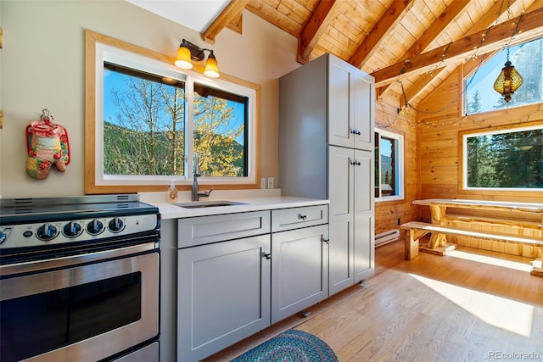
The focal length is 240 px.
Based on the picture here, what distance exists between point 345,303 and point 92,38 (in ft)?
9.33

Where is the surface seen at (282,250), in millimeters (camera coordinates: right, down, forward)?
(79, 517, 1760)

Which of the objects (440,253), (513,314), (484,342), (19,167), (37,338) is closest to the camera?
(37,338)

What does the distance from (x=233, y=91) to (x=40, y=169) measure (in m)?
1.57

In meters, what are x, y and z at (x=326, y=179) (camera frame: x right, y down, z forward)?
(0.48, -0.01, 2.09)

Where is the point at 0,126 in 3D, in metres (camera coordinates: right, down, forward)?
(-1.50, -0.30, 1.31)

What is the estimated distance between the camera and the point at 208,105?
7.23 ft

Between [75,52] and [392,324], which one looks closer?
[75,52]

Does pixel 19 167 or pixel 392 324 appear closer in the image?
pixel 19 167

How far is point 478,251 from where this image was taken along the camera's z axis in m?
3.78

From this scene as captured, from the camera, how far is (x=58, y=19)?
4.83ft

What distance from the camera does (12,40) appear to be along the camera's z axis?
135 centimetres

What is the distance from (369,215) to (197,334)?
1.96 metres

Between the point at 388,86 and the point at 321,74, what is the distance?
2.55 meters

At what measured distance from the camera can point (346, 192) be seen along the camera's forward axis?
2277 millimetres

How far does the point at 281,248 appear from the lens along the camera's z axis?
1.75 meters

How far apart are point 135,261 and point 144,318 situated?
304mm

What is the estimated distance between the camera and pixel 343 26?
2.96 m

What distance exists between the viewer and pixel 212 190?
6.63 ft

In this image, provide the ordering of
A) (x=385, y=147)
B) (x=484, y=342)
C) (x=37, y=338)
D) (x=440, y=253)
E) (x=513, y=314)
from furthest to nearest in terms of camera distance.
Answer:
1. (x=385, y=147)
2. (x=440, y=253)
3. (x=513, y=314)
4. (x=484, y=342)
5. (x=37, y=338)

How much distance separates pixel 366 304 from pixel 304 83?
215cm

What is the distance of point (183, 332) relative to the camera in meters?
1.32

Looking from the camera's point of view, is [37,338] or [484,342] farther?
[484,342]
